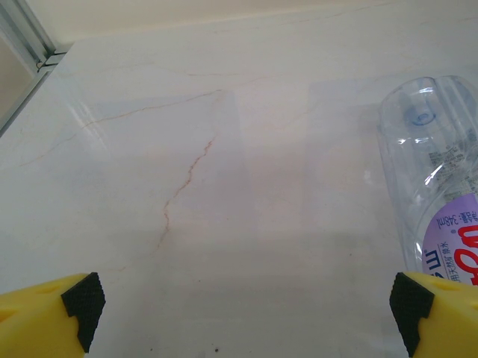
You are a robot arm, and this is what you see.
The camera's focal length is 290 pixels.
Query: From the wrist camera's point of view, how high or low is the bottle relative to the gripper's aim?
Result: up by 22 millimeters
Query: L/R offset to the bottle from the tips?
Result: right by 120 millimeters
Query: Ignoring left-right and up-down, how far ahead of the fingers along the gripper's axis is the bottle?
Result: 117 millimeters
